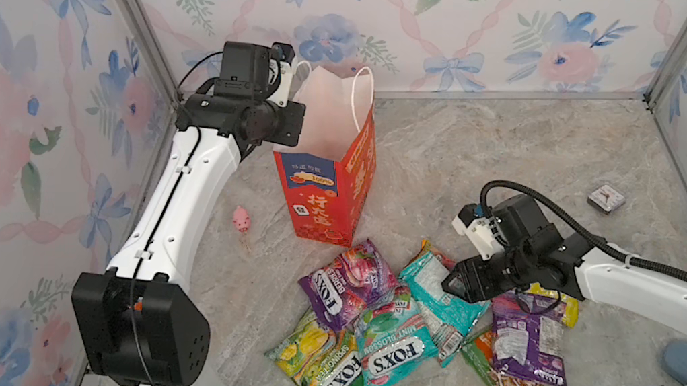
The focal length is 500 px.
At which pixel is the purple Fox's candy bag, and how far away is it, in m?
(356, 281), 0.873 m
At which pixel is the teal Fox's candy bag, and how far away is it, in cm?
(393, 343), 81.0 cm
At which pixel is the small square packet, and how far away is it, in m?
(605, 197), 1.024 m
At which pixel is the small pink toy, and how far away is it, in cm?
(240, 219), 98.8 cm
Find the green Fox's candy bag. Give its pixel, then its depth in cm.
(324, 359), 81.0 cm
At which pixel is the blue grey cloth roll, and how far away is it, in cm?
(681, 358), 81.8 cm
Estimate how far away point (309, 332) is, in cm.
83.3
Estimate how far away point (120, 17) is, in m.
1.043
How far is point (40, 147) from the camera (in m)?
0.783
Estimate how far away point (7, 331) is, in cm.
71.5
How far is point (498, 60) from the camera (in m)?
1.207
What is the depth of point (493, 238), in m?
0.800
